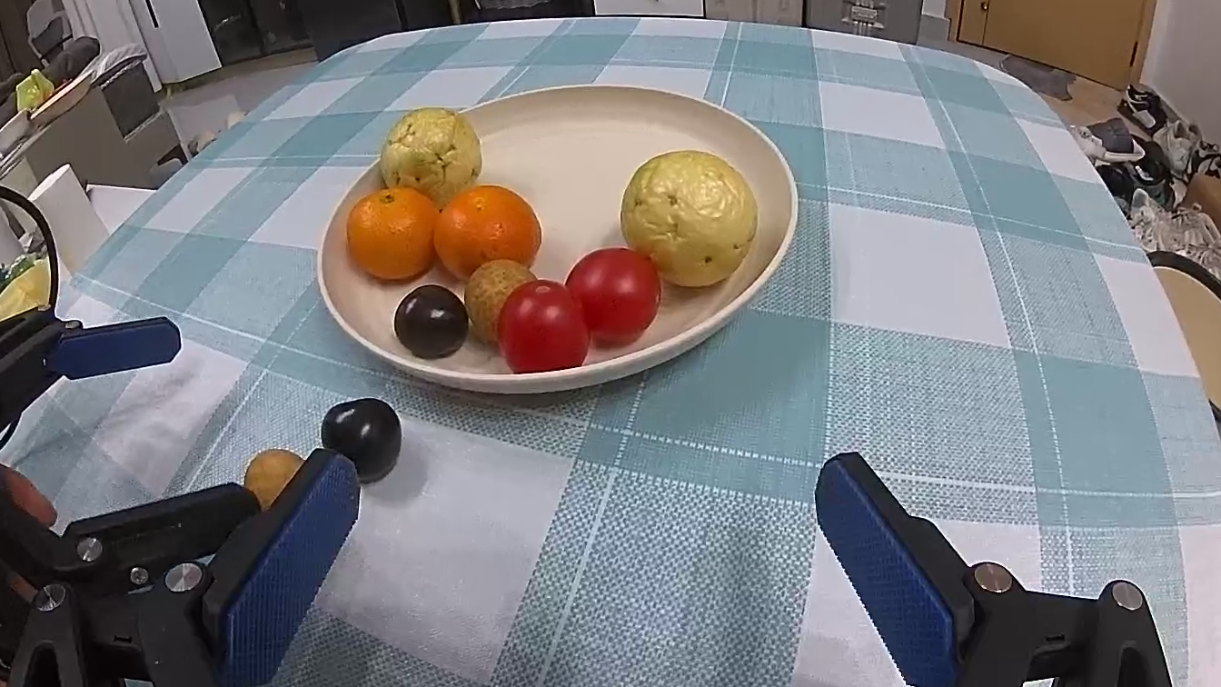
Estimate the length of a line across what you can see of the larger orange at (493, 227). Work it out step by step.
Actual size ≈ 4.2 cm
Opposite edges: (434, 238), (537, 220)
Size in the image = √((537 - 434)² + (238 - 220)²) = 105 px
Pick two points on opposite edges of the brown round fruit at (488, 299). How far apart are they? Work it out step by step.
Actual size ≈ 2.7 cm
Opposite edges: (472, 326), (512, 261)
Size in the image = √((512 - 472)² + (326 - 261)²) = 76 px
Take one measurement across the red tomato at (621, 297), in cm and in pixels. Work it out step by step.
Actual size ≈ 3.1 cm
Opposite edges: (597, 251), (640, 334)
Size in the image = √((640 - 597)² + (334 - 251)²) = 93 px
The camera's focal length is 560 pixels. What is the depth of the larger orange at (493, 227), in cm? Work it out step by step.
Distance = focal length × actual size / size in the image = 560 × 4.2 / 105 = 22.4 cm
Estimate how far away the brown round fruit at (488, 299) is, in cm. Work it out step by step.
Distance = focal length × actual size / size in the image = 560 × 2.7 / 76 = 19.9 cm
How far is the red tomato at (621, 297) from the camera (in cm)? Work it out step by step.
Distance = focal length × actual size / size in the image = 560 × 3.1 / 93 = 18.7 cm
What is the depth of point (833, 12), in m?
1.40
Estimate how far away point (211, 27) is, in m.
2.22
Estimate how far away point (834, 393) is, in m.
0.17
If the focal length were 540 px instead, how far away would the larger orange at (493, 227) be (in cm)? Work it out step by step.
Distance = focal length × actual size / size in the image = 540 × 4.2 / 105 = 21.6 cm
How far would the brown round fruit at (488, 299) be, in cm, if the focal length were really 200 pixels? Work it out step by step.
Distance = focal length × actual size / size in the image = 200 × 2.7 / 76 = 7.1 cm
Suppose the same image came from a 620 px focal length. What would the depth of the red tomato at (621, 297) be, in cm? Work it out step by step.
Distance = focal length × actual size / size in the image = 620 × 3.1 / 93 = 20.7 cm
